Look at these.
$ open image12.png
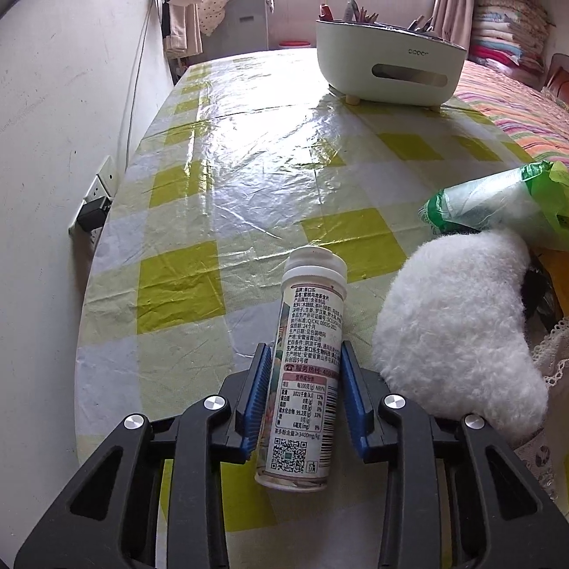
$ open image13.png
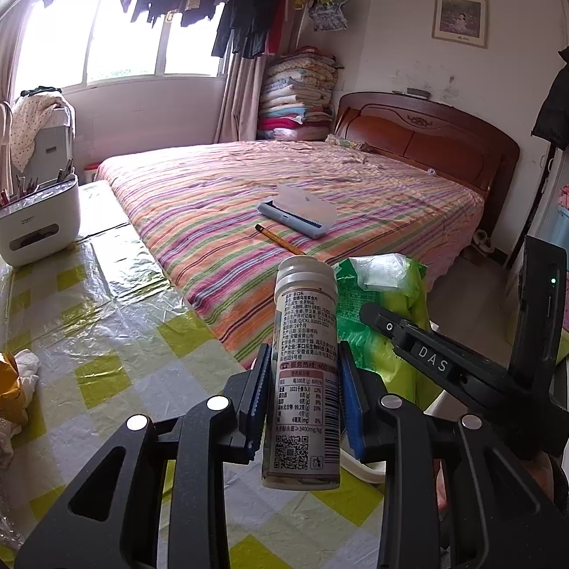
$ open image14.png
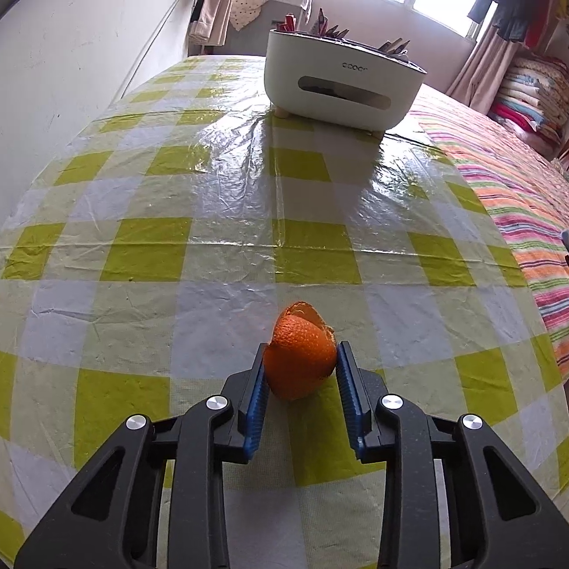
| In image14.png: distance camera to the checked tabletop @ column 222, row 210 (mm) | 184 |
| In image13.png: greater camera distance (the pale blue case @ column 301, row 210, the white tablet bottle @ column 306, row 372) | pale blue case |
